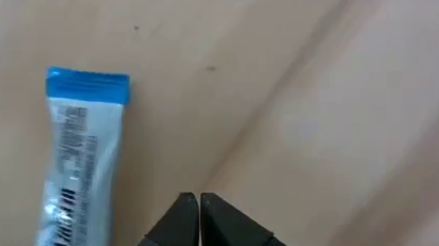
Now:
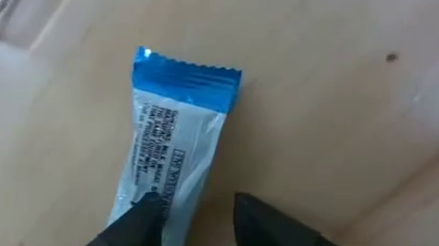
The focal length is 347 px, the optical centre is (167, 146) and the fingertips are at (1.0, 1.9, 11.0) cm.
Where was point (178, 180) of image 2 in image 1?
[94, 161]
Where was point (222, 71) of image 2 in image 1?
[115, 77]
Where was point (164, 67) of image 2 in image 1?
[72, 78]
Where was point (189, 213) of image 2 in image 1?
[105, 195]
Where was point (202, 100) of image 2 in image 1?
[104, 98]
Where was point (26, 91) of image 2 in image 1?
out of view
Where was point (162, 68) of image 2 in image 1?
[70, 79]
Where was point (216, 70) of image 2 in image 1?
[111, 76]
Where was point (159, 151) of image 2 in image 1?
[77, 140]
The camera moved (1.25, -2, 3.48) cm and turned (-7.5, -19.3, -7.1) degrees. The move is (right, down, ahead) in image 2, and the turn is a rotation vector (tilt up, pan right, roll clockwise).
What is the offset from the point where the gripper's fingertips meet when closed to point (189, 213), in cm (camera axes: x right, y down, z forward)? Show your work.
Same point in image 1: (105, 195)
Lens distortion: small
With the camera's turn undone = (105, 195) rotated by (7.5, 19.3, 7.1) degrees = (220, 148)
Parallax in y = 148 - 213 = -65 px
Pixels from centre = 148 - 146 = 2 px
Depth = (focal length × move down - pixels from centre × move ahead) / parallax = (347 × (-2) - 2 × 3.48) / (-65) = (-694 - 6.96) / (-65) = -700.96 / (-65) = 10.8 cm
Right of the camera = (x - centre x) × depth / focal length = (189 - 167) × 10.8 / 347 = 0.7 cm
Down from the camera = (y - centre y) × depth / focal length = (213 - 146) × 10.8 / 347 = 2.1 cm
From the fingertips = (right, down, depth) - fingertips = (0.7, 2.1, 10.8) - (1.0, 1.9, 11.0) = (-0.3, 0.2, -0.2) cm
If I closed now, would that point be between the fingertips? yes
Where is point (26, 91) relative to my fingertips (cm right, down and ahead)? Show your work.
Same point in image 1: out of view, so can't triangulate
Estimated depth ≈ 14.8 cm
Right of the camera = (x - centre x) × depth / focal length = (26 - 167) × 14.8 / 347 = -6.0 cm
Down from the camera = (y - centre y) × depth / focal length = (91 - 146) × 14.8 / 347 = -2.3 cm
From the fingertips = (right, down, depth) - fingertips = (-6.0, -2.3, 14.8) - (1.0, 1.9, 11.0) = (-7.0, -4.2, 3.8) cm
If I closed now, would that point be between the fingertips? no
